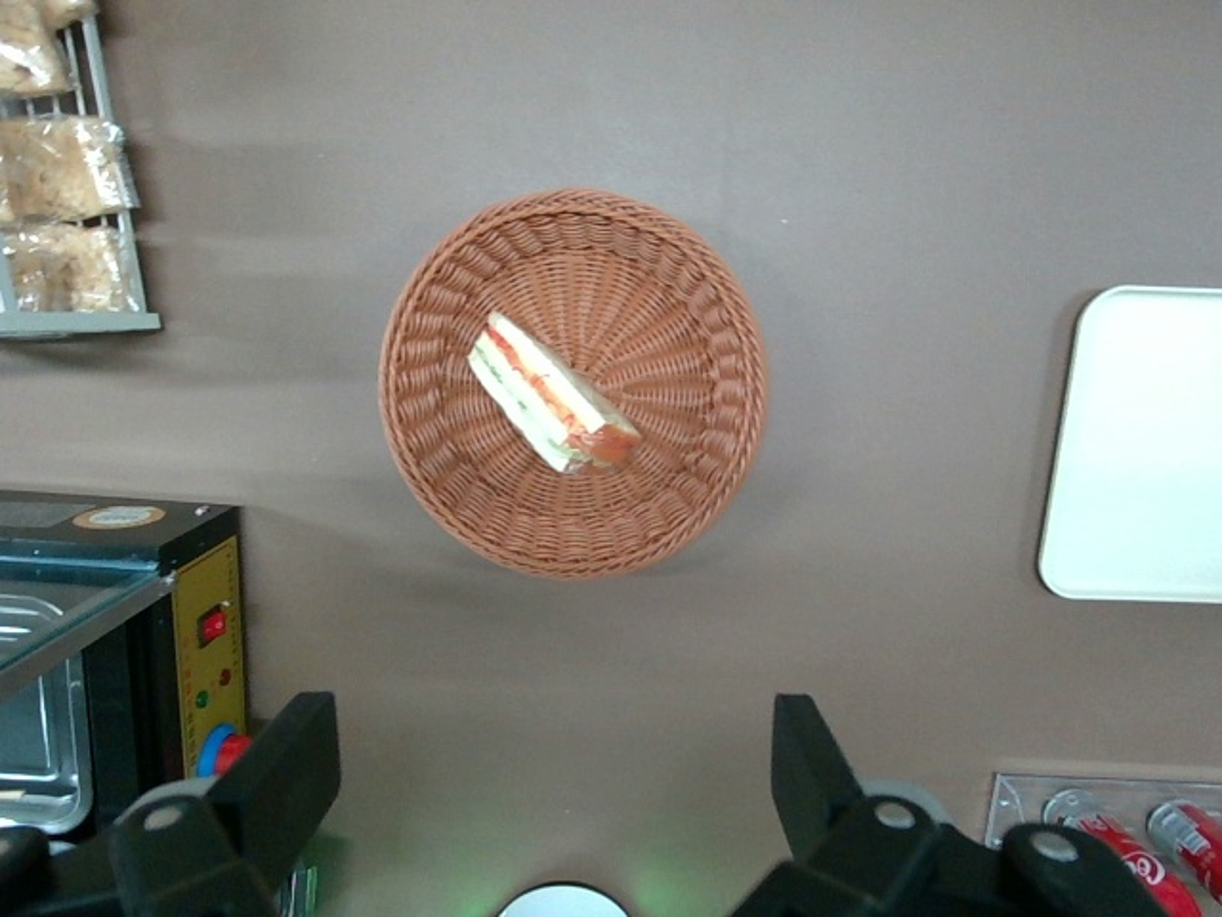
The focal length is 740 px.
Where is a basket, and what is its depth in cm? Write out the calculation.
Pixel: (711, 308)
Endpoints: (436, 247), (711, 522)
Apparent span = sqrt((711 - 436)**2 + (522 - 247)**2) = 389 px
Actual span ~ 29.0 cm
Distance = focal length * actual span / apparent span = 740 * 29.0 / 389 = 55.2 cm
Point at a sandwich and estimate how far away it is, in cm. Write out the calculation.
Pixel: (548, 394)
Endpoints: (517, 428), (569, 372)
Apparent span = sqrt((569 - 517)**2 + (428 - 372)**2) = 76 px
Actual span ~ 5.4 cm
Distance = focal length * actual span / apparent span = 740 * 5.4 / 76 = 52.6 cm
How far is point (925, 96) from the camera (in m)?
0.56
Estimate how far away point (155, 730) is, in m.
0.54
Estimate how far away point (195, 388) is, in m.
0.61
